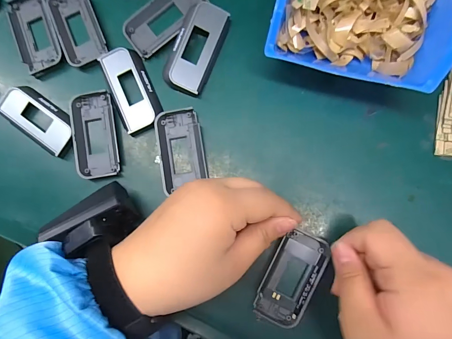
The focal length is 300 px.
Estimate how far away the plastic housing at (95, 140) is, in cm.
26.6
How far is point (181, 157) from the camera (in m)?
0.254
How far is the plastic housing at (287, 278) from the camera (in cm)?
24.3
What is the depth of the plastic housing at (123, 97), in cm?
26.3
